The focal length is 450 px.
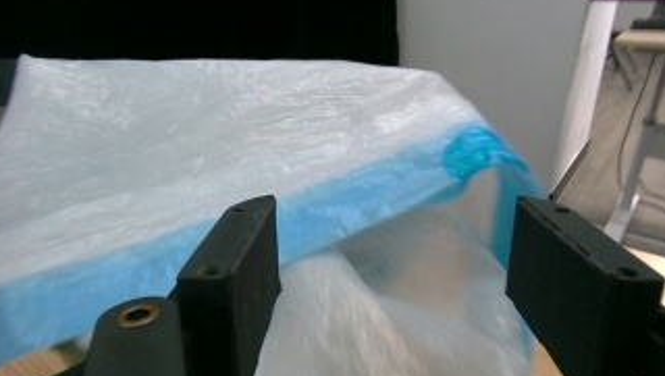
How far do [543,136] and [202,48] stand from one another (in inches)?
50.43

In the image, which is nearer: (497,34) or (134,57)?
(134,57)

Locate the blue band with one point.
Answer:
[352,198]

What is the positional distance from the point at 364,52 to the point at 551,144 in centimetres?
81.2

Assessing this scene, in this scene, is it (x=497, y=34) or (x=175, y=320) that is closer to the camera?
(x=175, y=320)

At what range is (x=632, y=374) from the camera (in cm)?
6.5

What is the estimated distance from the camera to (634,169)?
1.658 m

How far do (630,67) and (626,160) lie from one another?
2.274m

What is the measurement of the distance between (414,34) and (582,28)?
0.618 meters

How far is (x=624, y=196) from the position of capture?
1.718m

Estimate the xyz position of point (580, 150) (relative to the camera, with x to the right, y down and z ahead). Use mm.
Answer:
(1207, -182, 2136)

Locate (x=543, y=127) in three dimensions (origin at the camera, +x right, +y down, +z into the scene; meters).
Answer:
(0.821, -0.234, 1.722)

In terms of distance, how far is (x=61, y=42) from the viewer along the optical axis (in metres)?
1.107

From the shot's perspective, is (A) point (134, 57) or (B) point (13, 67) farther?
(A) point (134, 57)

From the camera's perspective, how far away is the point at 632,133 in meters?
2.505

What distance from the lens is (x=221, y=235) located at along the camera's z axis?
0.288ft

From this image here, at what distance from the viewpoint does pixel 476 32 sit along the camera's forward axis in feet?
5.616

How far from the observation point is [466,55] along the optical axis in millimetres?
1762
